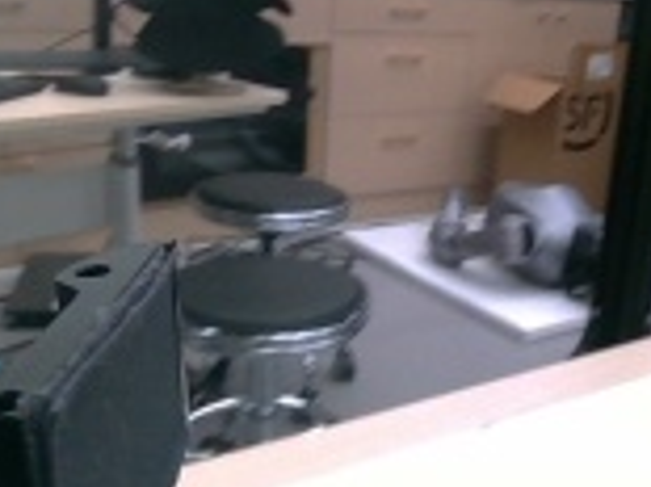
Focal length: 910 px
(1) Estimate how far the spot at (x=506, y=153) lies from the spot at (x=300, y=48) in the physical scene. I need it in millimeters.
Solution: 840 mm
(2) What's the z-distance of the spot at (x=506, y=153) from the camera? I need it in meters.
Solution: 3.283 m
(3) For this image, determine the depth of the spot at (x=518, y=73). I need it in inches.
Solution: 136.2 in
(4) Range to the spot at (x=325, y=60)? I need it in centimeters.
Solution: 305.7 cm
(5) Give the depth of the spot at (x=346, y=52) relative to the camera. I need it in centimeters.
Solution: 308.7 cm
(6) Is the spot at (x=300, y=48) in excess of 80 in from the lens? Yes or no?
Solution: yes
